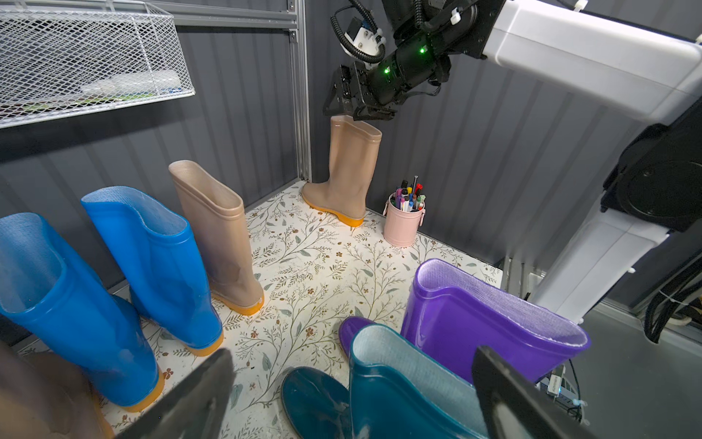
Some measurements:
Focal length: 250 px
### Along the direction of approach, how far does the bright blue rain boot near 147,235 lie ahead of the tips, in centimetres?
19.0 centimetres

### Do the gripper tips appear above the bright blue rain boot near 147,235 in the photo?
no

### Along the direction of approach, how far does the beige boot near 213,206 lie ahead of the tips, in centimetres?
24.7 centimetres

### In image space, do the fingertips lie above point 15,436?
yes

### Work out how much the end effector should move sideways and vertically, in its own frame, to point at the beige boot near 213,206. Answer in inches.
left: 7.4 inches, down: 2.0 inches

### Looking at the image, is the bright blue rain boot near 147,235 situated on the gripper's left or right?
left

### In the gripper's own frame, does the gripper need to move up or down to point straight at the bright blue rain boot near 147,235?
down

